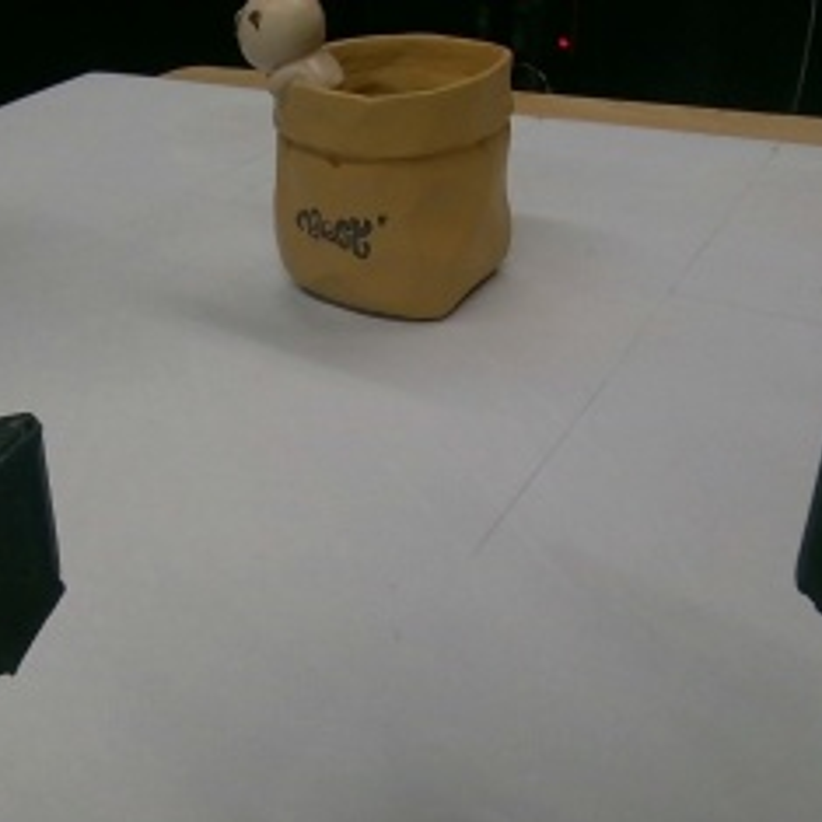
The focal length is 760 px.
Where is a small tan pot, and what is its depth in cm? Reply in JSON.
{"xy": [393, 173], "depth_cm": 22.8}
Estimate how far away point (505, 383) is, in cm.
22.9
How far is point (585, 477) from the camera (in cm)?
19.5
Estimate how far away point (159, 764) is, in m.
0.15
